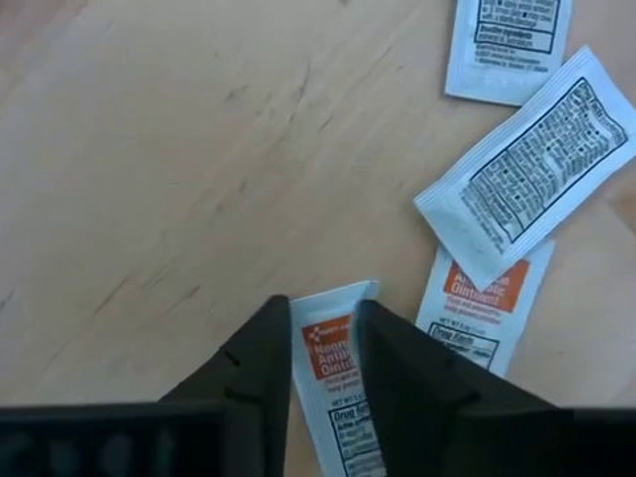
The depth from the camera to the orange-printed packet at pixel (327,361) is 11.2 cm.
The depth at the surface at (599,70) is 11.5 cm.
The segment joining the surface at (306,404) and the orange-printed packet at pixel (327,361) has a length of 1.3 cm.
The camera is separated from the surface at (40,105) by 9.4 cm.
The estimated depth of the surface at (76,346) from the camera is 10.2 cm.
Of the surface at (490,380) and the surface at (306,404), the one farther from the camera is the surface at (306,404).
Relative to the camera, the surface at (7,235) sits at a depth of 9.6 cm.
